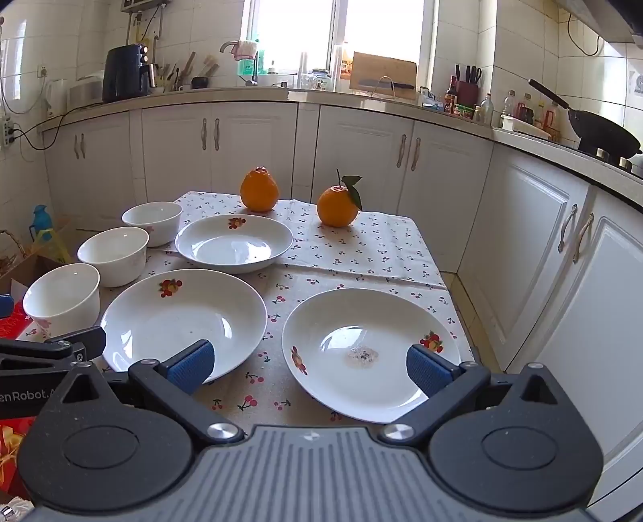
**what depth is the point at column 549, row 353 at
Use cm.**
Its depth is about 63.2 cm.

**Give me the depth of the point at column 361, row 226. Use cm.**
The depth is 61.7 cm.

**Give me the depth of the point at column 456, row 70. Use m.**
I'd say 1.197 m.

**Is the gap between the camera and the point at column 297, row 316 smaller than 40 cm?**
yes

